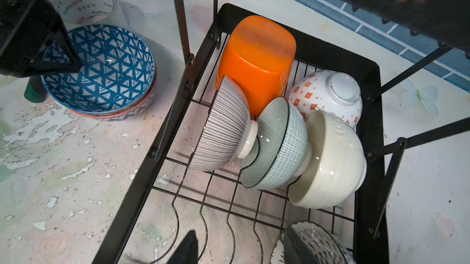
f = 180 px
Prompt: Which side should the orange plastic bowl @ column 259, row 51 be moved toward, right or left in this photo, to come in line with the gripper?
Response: left

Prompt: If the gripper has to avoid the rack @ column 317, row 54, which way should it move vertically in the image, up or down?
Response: down

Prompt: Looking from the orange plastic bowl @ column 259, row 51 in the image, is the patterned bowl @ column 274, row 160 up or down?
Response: down

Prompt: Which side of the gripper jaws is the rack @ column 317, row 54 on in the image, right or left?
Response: right

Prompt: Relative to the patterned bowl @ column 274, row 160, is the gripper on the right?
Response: no

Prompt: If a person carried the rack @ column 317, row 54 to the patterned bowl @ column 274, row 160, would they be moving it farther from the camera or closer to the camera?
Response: closer

